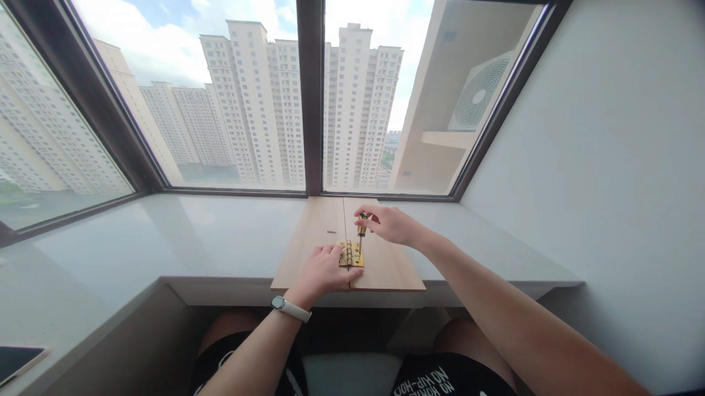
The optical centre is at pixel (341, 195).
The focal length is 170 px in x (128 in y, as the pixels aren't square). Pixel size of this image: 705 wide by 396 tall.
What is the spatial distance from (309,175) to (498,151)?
2.552 ft

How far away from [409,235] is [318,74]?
28.35 inches

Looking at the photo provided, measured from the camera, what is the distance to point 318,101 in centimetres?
61.6

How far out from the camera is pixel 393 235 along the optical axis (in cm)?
28.9

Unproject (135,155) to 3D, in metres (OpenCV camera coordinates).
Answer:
(-0.900, -0.234, 0.751)

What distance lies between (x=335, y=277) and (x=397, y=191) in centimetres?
171.6

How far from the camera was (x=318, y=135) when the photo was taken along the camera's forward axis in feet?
2.268

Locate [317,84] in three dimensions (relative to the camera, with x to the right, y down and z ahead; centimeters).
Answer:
(-8.1, -51.0, 59.2)

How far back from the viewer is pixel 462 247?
861 mm

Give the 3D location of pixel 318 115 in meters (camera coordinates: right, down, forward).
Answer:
(-0.084, -0.399, 0.644)

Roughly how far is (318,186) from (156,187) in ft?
2.693

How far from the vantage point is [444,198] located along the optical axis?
0.935m

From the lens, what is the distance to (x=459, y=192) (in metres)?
0.873

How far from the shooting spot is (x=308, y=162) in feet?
2.462

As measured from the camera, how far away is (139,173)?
78.7 cm

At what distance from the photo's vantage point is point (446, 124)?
1.407 meters
